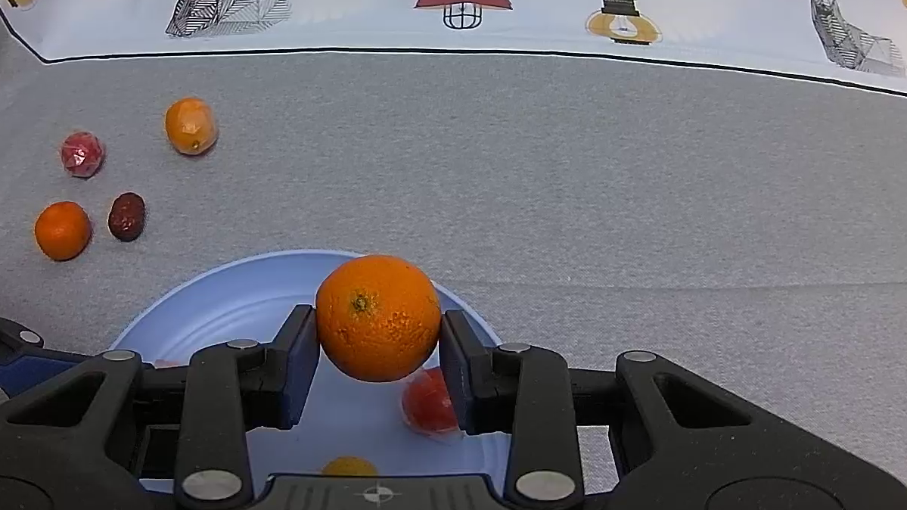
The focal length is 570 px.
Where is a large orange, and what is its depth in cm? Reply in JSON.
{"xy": [377, 317], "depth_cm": 14.0}
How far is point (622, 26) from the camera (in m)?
0.42
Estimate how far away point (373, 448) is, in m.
0.22
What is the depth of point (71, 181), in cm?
36.2
